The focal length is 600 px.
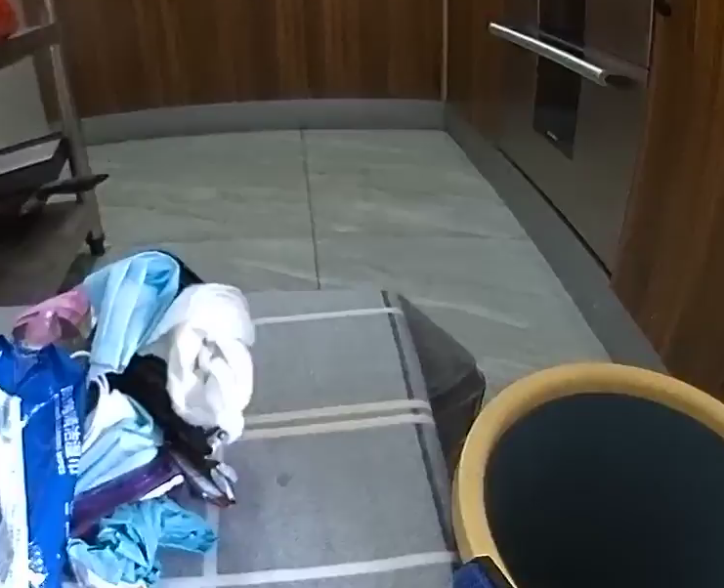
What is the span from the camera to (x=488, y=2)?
50.23 inches

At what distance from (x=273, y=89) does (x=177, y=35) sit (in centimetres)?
32.1

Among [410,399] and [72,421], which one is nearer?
[72,421]

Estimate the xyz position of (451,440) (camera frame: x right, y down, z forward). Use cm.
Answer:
(10.3, 15.7, 64.9)

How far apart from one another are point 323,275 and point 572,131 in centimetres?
50.4

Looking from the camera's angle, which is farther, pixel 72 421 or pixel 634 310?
pixel 634 310

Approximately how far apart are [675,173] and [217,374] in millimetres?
635

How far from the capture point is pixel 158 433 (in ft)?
0.995

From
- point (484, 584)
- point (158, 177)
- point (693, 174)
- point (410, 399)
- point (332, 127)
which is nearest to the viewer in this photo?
point (484, 584)

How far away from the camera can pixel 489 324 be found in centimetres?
92.9

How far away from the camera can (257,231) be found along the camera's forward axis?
117.3cm

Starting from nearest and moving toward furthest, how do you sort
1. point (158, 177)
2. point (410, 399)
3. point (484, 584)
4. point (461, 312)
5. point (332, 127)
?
point (484, 584) < point (410, 399) < point (461, 312) < point (158, 177) < point (332, 127)

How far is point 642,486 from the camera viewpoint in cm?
42.4

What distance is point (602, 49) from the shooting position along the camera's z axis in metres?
0.812

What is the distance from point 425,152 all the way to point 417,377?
1281 mm

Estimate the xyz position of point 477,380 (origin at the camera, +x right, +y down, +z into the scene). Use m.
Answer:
(0.118, 0.083, 0.599)

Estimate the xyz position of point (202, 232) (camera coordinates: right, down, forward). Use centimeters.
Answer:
(-31.0, -12.5, 116.2)

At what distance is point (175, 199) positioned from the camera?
131.3cm

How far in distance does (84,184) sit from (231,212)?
445 millimetres

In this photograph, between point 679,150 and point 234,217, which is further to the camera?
point 234,217

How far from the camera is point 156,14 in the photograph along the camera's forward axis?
1.533 metres

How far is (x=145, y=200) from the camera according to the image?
4.310ft

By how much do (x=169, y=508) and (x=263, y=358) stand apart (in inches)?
7.09
